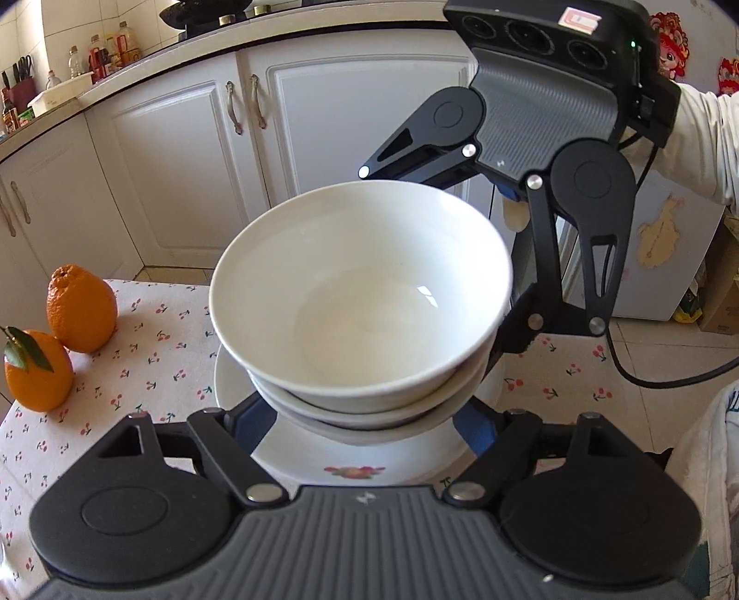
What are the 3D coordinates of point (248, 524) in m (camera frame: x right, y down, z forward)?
(-0.020, 0.037, 0.049)

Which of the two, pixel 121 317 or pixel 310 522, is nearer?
pixel 310 522

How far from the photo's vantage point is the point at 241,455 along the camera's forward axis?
0.244ft

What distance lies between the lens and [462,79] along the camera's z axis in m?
0.574

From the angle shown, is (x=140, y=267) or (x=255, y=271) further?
(x=140, y=267)

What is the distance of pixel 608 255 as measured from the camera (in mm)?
112

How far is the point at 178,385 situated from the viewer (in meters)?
0.245

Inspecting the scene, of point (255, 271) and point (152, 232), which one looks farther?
point (152, 232)

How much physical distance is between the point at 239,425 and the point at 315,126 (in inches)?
29.94

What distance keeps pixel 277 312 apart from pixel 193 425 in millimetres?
58

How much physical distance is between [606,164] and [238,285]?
0.523ft

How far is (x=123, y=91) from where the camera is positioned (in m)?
0.639

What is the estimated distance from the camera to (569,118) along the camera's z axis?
0.119m

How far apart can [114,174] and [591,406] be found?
1305 mm

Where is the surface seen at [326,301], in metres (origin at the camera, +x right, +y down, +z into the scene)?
(-0.017, -0.004, 0.148)

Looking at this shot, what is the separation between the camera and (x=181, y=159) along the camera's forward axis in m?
0.804

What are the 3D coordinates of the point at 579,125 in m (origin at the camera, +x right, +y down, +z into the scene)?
(0.095, -0.083, 0.116)

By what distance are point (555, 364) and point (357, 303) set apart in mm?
178

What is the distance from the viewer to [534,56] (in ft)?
0.358

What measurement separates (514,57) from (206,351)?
299 mm

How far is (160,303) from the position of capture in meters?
0.318

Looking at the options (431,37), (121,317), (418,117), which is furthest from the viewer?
(431,37)

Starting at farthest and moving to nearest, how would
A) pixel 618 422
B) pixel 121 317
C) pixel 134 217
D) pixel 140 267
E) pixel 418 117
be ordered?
1. pixel 140 267
2. pixel 134 217
3. pixel 121 317
4. pixel 618 422
5. pixel 418 117
